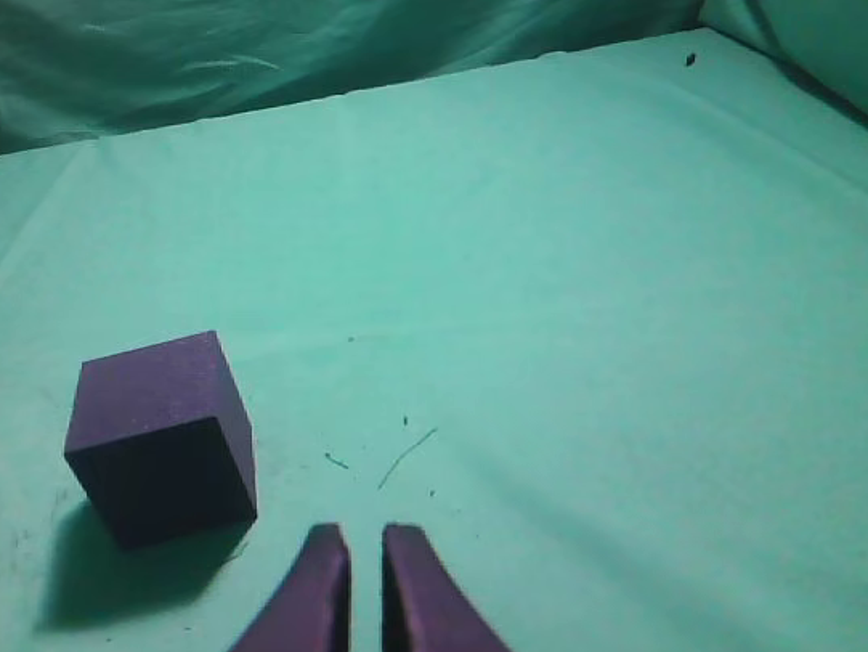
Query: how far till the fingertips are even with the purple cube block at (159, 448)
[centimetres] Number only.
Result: 14.6
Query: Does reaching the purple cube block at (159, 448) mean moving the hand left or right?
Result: left
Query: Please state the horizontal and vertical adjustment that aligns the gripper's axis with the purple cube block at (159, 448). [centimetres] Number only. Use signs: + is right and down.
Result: [-6.8, 7.6]
